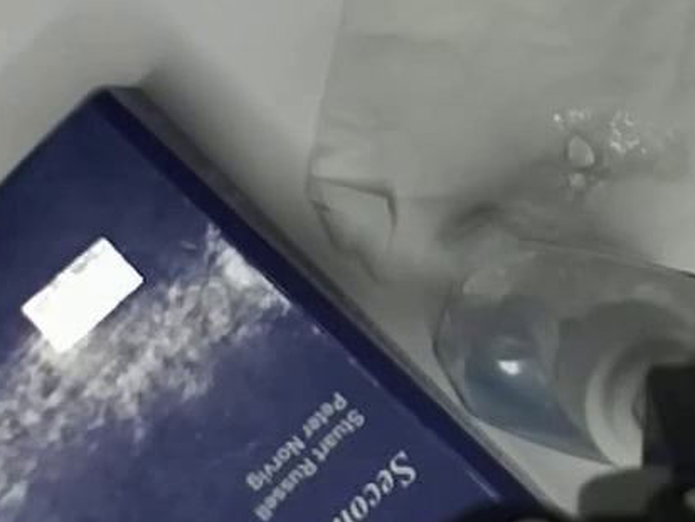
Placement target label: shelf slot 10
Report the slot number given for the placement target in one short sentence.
The placement target is shelf slot 10.
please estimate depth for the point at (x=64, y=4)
32.3 cm
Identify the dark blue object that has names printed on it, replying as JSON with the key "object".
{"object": "book"}
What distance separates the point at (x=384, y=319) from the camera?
33.0 cm
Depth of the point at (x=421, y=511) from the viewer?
27.7 cm
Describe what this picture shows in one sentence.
A dark blue book with a white label on its cover lies on a pale surface beside a clear plastic item and some crinkled, pale sheet-like material, with dark shapes at the lower right edge.
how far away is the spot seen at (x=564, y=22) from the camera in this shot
32.6 cm
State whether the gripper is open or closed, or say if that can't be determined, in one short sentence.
Too little of the gripper is in view to tell whether it is open or closed.
